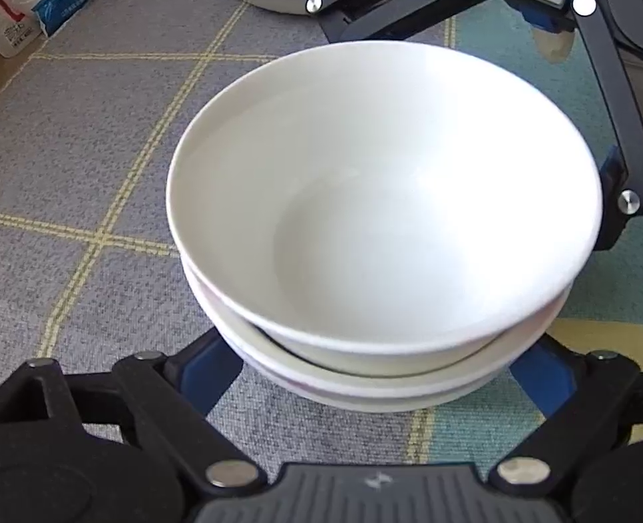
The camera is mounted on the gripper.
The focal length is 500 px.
[request] Can you tell how far the point at x=142, y=372 is from the camera? (Unit: cm)
[reply] 9.6 cm
[request] Can you tell how far the point at x=443, y=52 is from the camera? (Unit: cm)
[reply] 14.4 cm
[request] Can you tell how far the point at x=444, y=366 is from the camera? (Unit: cm)
[reply] 9.8 cm
[request] Can you tell how far the point at x=445, y=210 is from the camera? (Unit: cm)
[reply] 15.7 cm
[request] Can you tell how far the point at x=112, y=124 is from the camera? (Unit: cm)
[reply] 27.4 cm
[request] Can you tell how far the point at x=303, y=260 is from the camera? (Unit: cm)
[reply] 15.1 cm
